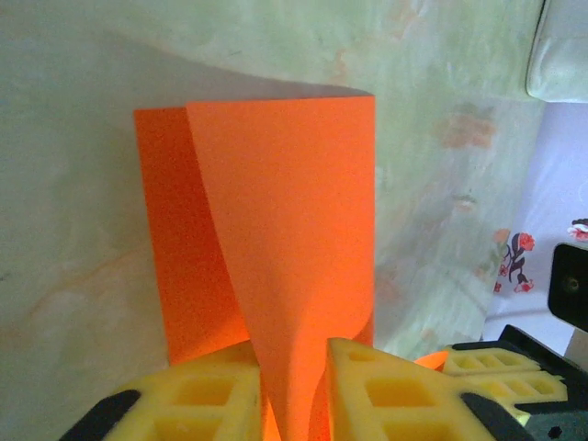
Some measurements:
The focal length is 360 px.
> What is the Euclidean distance between the point at 289,88 and the point at 435,391, in centimetres?
roughly 8.3 cm
> Depth reading at the point at 419,390, in centimetres?
roughly 6.8 cm
> I'm trying to tell which is farther from the camera, the point at 479,14 or the point at 411,401.
the point at 479,14
